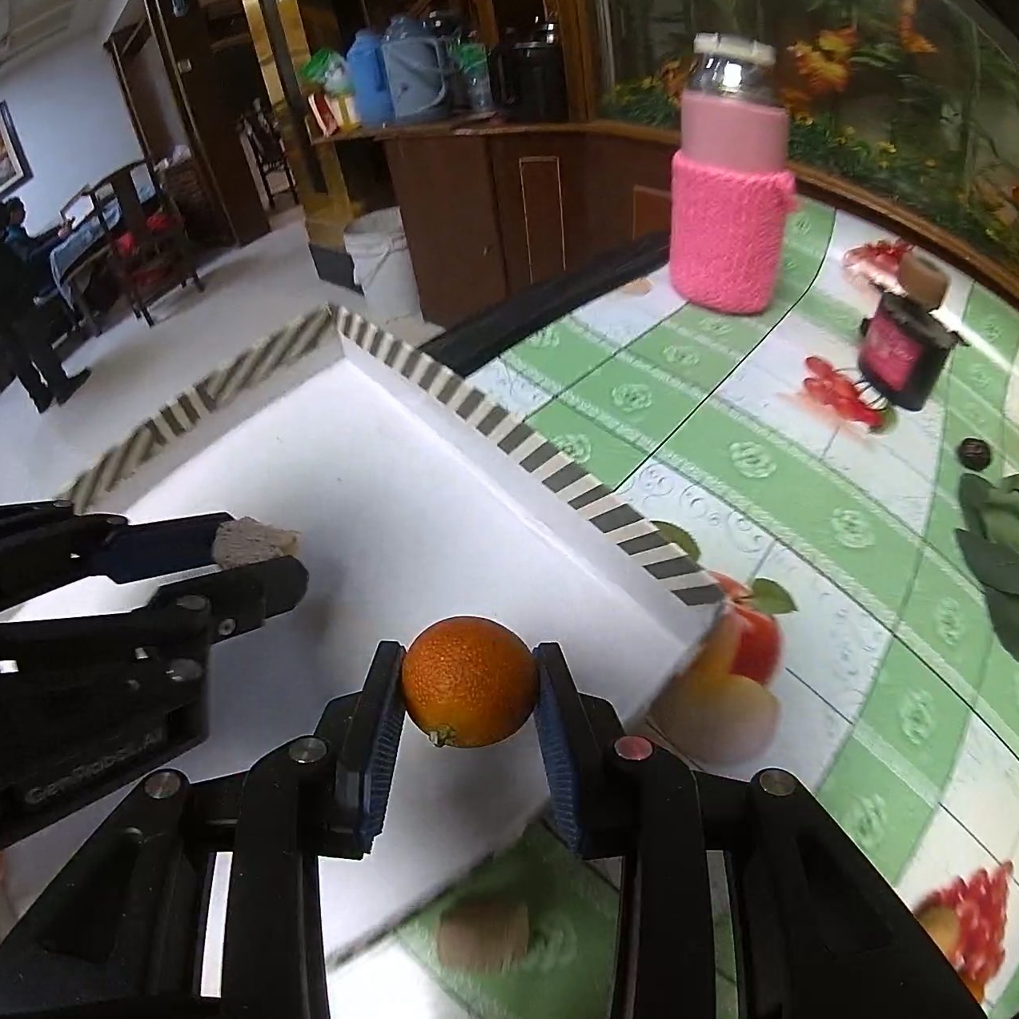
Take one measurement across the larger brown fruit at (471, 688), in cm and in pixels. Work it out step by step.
Real span: about 2.9 cm
Endpoints: (454, 617), (485, 745)
Span in the image = sqrt((485 - 454)^2 + (745 - 617)^2) = 132 px
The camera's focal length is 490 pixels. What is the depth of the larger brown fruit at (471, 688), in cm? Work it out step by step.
Depth = focal length * real span / span in the image = 490 * 2.9 / 132 = 10.8 cm
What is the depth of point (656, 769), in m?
0.070
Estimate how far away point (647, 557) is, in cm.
14.8
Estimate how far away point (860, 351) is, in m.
0.239
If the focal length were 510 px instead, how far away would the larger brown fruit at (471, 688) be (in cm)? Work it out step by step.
Depth = focal length * real span / span in the image = 510 * 2.9 / 132 = 11.2 cm
